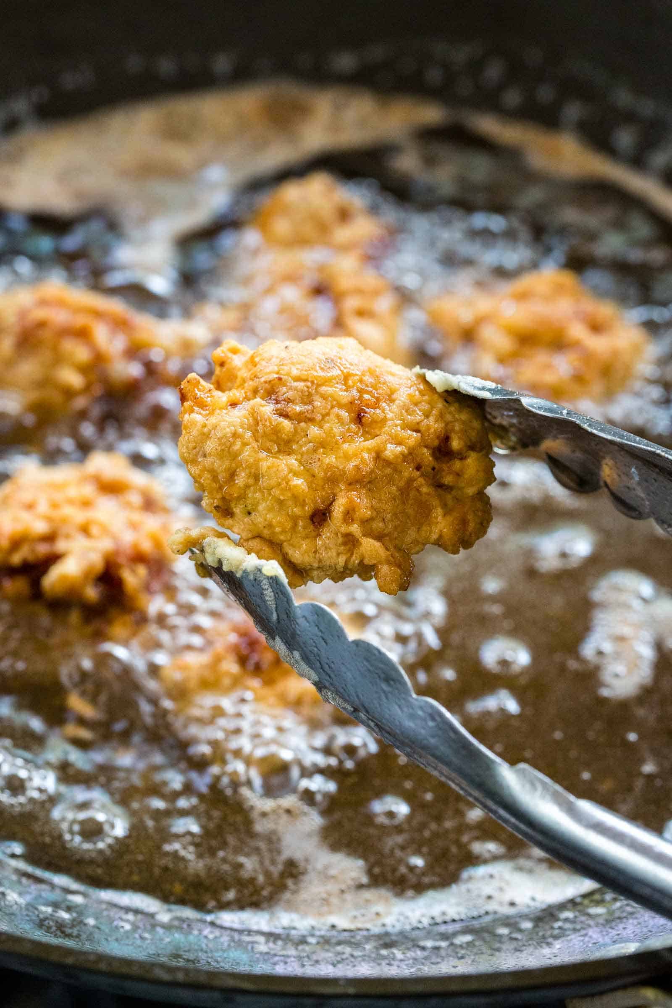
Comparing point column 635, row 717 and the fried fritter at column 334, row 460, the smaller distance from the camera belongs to the fried fritter at column 334, row 460.
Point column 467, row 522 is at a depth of 32.6 cm.
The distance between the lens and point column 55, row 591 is 40.0 cm.
